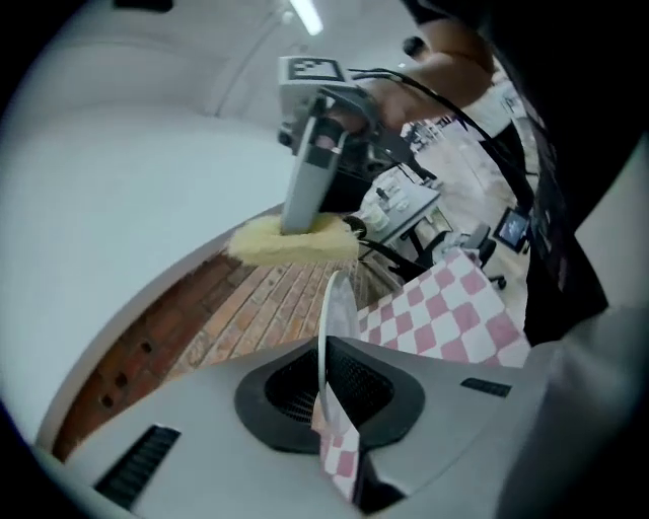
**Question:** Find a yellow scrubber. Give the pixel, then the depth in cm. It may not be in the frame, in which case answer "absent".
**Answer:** (290,240), 11.4 centimetres

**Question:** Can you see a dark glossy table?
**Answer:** No

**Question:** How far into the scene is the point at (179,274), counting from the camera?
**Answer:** The depth is 35.1 centimetres.

